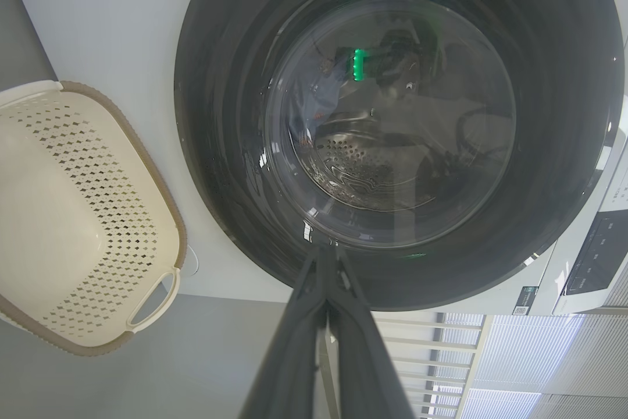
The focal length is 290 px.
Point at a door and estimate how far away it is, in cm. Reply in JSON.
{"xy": [224, 174], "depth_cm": 34.2}
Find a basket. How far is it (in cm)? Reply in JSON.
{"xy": [79, 169], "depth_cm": 38.6}
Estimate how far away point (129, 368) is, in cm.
48.2
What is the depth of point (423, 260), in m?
0.375
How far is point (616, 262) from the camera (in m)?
0.374
